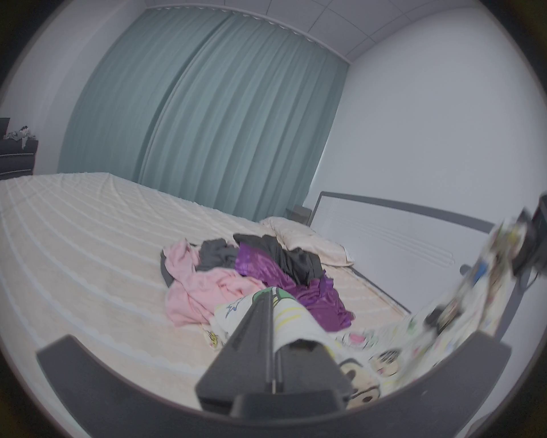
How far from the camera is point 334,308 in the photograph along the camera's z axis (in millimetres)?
308

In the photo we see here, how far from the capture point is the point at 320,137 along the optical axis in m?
1.53

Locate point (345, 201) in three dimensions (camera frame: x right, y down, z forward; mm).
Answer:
(531, -130, 1013)

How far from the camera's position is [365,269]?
68.8cm

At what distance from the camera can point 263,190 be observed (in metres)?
1.52

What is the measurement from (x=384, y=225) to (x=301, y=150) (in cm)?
121.0

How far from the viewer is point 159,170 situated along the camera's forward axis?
1.17 meters

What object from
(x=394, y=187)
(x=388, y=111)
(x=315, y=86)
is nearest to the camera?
(x=394, y=187)

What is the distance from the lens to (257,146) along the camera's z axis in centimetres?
136.7

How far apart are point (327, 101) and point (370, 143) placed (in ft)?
3.29

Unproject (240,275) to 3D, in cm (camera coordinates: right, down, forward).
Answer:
(-6.7, 11.8, 29.3)

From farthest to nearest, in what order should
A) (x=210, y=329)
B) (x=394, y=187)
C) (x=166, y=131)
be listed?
(x=166, y=131)
(x=394, y=187)
(x=210, y=329)

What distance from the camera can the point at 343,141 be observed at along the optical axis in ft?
4.08

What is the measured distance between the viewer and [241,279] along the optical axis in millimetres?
281

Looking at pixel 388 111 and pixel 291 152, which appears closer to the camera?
pixel 388 111

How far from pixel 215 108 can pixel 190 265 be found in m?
1.51

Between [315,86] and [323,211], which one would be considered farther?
[315,86]

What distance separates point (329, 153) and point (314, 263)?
1.38 m

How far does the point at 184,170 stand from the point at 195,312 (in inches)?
55.09

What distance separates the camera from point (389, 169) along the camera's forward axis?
0.72 meters

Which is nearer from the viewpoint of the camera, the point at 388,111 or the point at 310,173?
the point at 388,111

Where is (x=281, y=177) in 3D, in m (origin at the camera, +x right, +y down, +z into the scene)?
(0.094, -0.446, 1.567)

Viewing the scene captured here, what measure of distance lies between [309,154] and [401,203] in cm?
119.0
